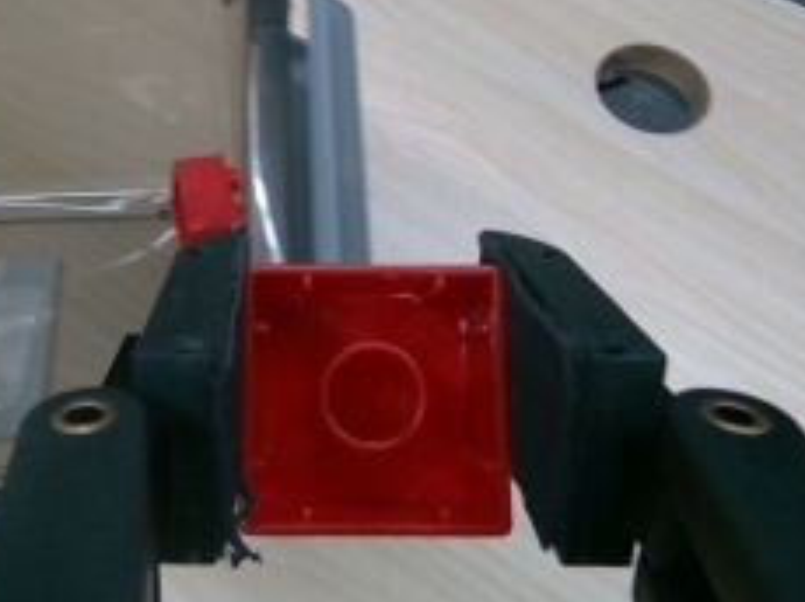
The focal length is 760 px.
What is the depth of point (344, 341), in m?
0.092
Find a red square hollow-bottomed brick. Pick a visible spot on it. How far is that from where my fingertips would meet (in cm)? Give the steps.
Where the fingertips would meet: at (359, 285), depth ≈ 11.2 cm
Red square hollow-bottomed brick: at (372, 404), depth ≈ 9.0 cm
Forward = object depth - fingertip depth = 9.0 - 11.2 = -2.2 cm
Right of the fingertips ≈ 0.0 cm
Down from the fingertips ≈ 1.3 cm
Straight-line distance = √(forward² + right² + down²) = √((-2.2)² + 0.0² + 1.3²) = 2.6 cm
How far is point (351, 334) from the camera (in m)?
0.092
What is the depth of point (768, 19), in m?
0.354
